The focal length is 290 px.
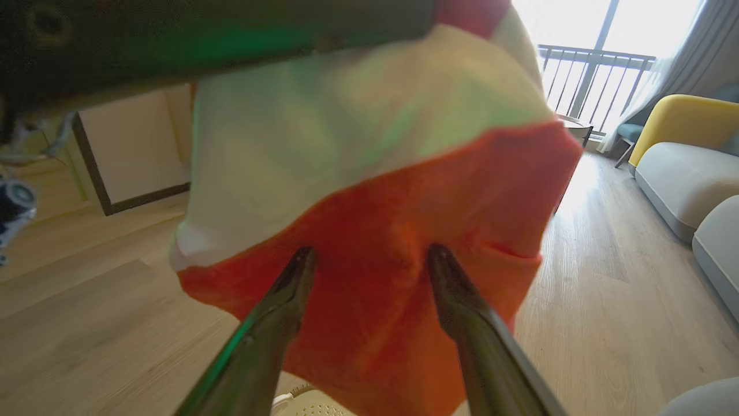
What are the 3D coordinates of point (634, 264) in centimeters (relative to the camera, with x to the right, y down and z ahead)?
(105.9, 23.5, 111.6)

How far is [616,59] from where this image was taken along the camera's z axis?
2671mm

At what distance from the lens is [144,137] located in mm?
1204

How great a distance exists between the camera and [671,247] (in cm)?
126.6

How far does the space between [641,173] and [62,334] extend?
3003 millimetres

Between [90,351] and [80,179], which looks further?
[80,179]

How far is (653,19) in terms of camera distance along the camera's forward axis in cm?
241.6

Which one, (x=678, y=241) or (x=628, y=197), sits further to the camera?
(x=628, y=197)

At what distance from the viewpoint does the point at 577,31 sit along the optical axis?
2.736 meters

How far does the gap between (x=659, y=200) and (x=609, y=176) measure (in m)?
0.653

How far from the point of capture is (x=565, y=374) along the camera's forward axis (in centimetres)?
67.6

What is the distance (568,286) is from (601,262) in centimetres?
27.6

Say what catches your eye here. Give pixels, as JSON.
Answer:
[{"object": "cloth", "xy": [375, 190]}]

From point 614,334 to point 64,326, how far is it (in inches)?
58.07

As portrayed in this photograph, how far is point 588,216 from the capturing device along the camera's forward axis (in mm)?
1486

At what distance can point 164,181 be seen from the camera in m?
1.335

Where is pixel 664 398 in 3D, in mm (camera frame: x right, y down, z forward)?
(683, 445, 620)

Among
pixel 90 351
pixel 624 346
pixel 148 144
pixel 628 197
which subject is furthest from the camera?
pixel 628 197
